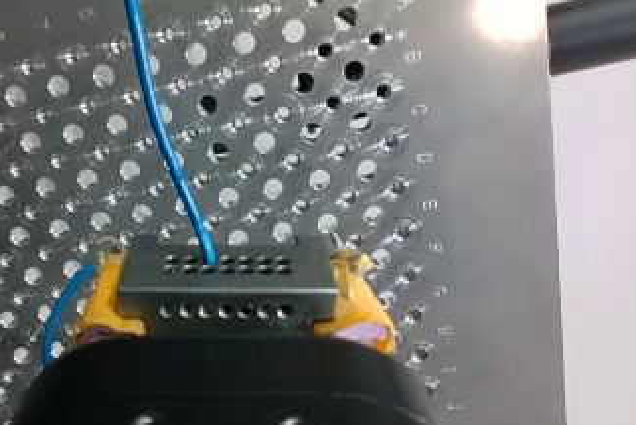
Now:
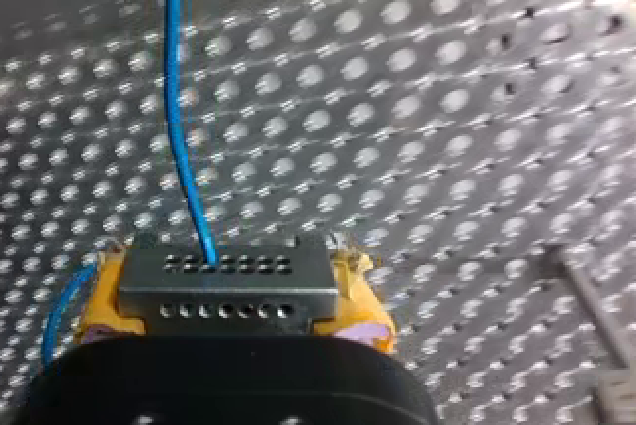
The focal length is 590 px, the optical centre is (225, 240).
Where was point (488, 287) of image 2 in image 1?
hidden
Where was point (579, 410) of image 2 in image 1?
out of view
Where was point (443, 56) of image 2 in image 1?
[105, 129]
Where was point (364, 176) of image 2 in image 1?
[60, 248]
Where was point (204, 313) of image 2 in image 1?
moved
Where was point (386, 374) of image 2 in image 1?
on the gripper
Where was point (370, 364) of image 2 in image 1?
on the gripper
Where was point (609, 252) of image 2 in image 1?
hidden
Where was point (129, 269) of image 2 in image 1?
on the gripper
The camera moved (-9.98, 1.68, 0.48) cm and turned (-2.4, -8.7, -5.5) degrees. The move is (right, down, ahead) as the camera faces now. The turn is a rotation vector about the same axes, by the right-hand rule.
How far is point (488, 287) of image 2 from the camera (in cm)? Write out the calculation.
Same point in image 1: hidden, so can't triangulate
Depth ≈ 28.3 cm
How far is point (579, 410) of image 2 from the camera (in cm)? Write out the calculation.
Same point in image 1: out of view, so can't triangulate
Depth ≈ 29.3 cm
